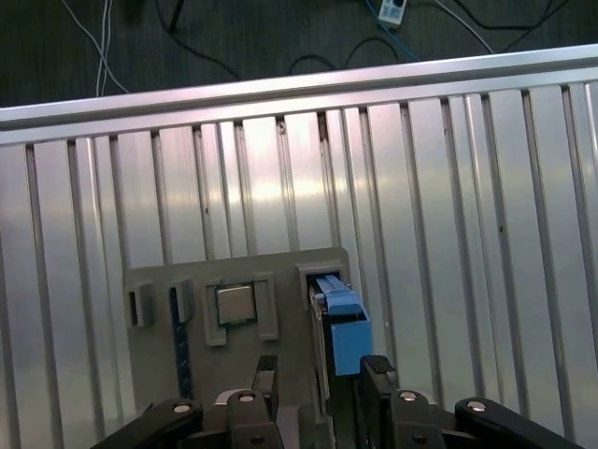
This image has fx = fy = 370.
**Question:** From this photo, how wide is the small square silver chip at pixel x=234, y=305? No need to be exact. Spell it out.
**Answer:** Thirty-two millimetres.

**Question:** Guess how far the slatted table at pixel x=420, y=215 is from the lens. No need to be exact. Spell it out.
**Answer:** Three hundred fifty-six millimetres.

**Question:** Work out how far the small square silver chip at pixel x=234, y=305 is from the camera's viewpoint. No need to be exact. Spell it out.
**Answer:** Three hundred thirty millimetres.

